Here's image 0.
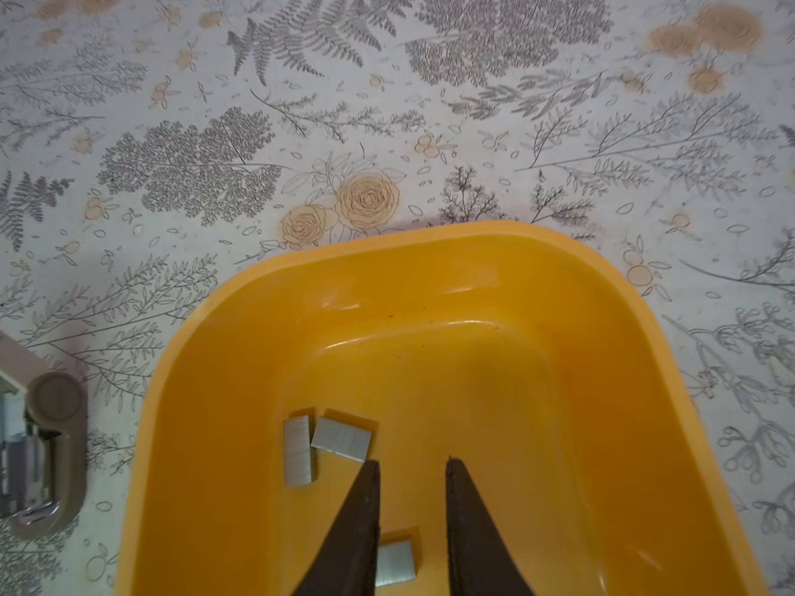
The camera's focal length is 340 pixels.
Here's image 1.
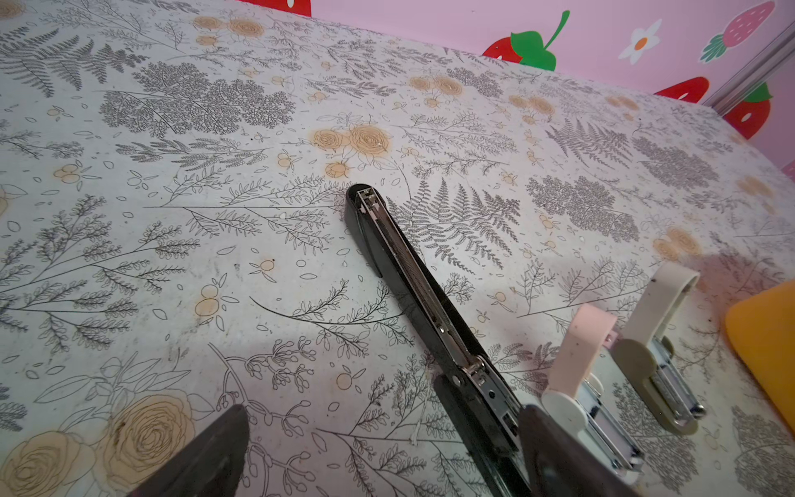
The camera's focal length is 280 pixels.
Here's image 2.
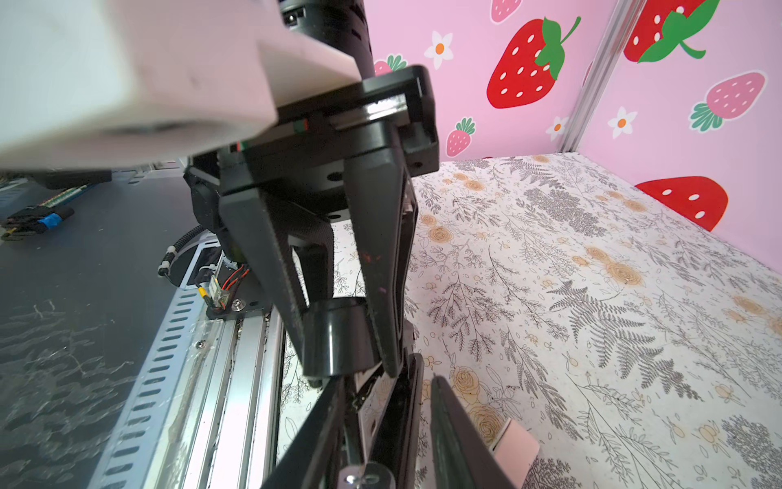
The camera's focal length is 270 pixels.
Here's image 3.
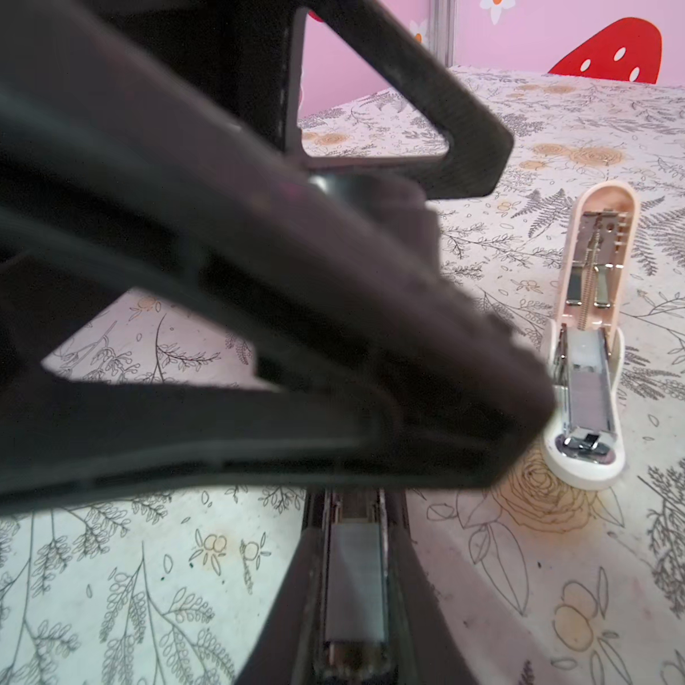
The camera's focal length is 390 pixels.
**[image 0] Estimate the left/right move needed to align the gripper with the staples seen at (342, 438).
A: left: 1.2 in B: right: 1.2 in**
A

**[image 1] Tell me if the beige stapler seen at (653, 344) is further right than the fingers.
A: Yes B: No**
A

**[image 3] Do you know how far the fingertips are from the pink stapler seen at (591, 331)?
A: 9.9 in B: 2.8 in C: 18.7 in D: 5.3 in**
D

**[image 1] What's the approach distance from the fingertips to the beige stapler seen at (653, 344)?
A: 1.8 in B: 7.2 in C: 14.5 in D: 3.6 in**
D

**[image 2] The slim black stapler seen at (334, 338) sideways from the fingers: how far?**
Left: 0.7 in

